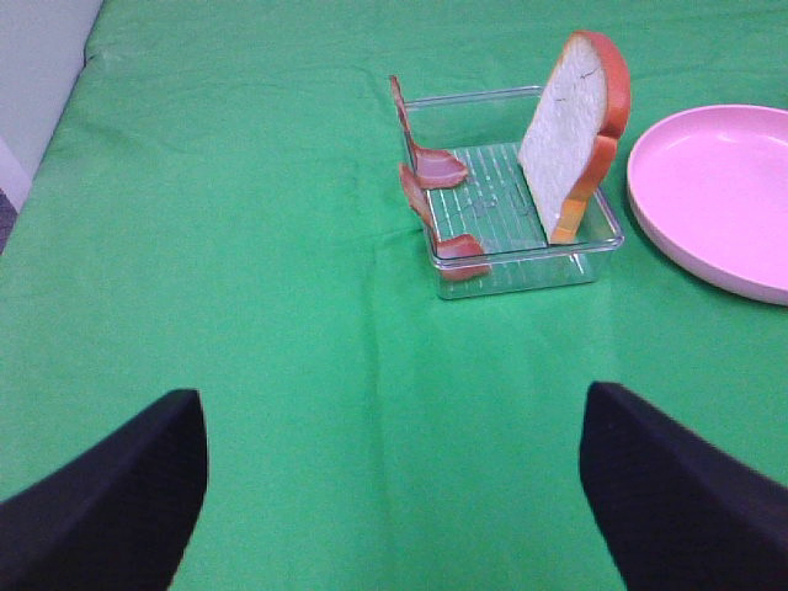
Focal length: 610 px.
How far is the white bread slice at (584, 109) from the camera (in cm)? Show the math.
True size: about 13.7 cm
Edges: (539, 217), (613, 43)
Apparent size = sqrt((613 - 539)^2 + (217 - 43)^2) = 189 px
Depth = focal length * true size / apparent size = 610 * 13.7 / 189 = 44.2 cm
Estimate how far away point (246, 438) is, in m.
0.381
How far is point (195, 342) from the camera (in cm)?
42.9
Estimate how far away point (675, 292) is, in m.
0.444
